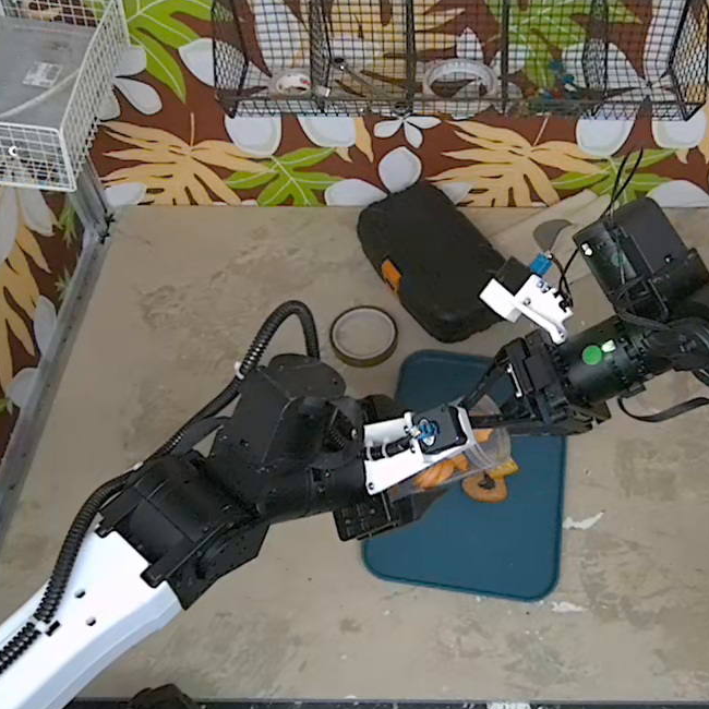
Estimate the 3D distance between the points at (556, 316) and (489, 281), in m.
0.067
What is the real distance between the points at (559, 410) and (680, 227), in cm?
70.3
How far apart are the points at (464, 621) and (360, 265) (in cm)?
52.4
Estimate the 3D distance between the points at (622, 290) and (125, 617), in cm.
38.9
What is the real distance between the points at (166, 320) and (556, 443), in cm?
55.8
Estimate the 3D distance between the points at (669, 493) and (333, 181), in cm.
66.6
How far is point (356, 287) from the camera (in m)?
1.140
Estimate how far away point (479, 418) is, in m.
0.628
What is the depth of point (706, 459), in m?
0.980
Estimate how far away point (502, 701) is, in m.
0.823
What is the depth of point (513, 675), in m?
0.824
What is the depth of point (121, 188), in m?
1.229
